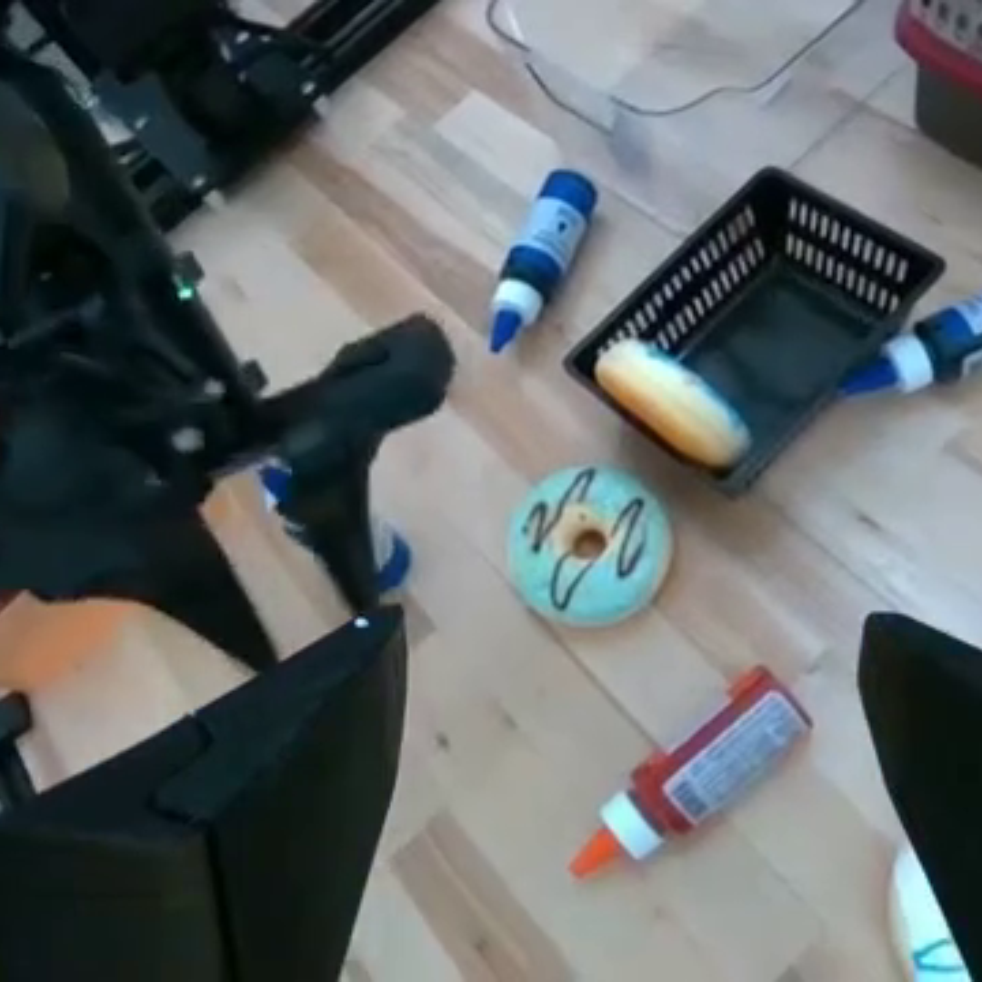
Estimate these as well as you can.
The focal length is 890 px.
To centre the bun in the frame, would a left or right pan of the camera help?
Answer: right
If the black basket at column 786, row 285 were pushed to the right in the image, would it end up nearer the photo's centre?
Answer: no
Which border of the image, left or right, is farther from the bun?
Answer: left
Turning the image 90 degrees counterclockwise, in which half would the black basket at column 786, row 285 land, top or bottom?
Answer: top
